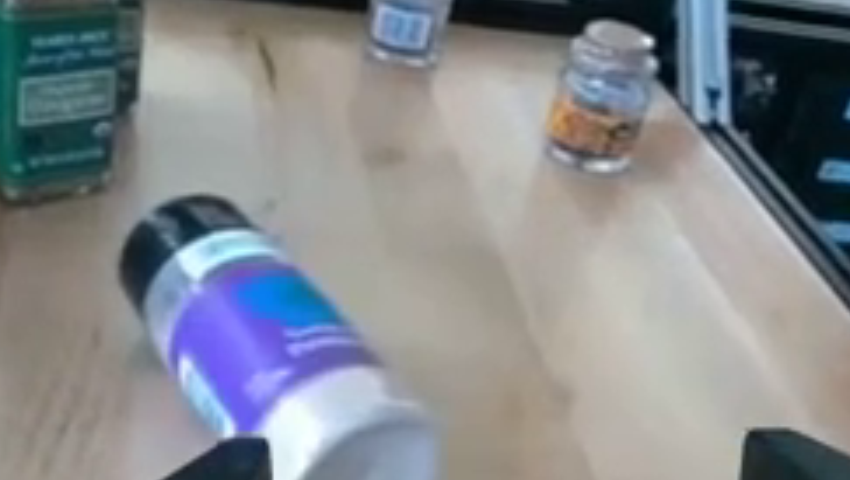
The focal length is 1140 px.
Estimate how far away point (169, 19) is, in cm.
58.4
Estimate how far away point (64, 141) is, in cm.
39.9
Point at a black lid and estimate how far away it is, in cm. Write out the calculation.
Position in the image: (187, 218)
Edges: (121, 276), (226, 201)
Apparent span = sqrt((226 - 121)^2 + (276 - 201)^2) = 129 px
True span: about 3.8 cm
Depth = focal length * true span / apparent span = 1140 * 3.8 / 129 = 33.6 cm
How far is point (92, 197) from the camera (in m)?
0.419
